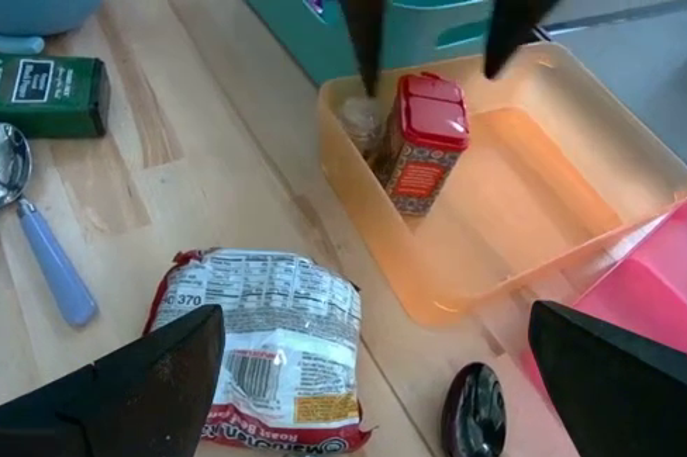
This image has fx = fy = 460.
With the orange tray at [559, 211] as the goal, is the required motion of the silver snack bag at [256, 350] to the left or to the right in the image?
Right
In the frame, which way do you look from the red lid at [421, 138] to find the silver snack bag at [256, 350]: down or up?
Down
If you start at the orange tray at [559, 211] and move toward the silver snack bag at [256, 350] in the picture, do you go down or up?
Down
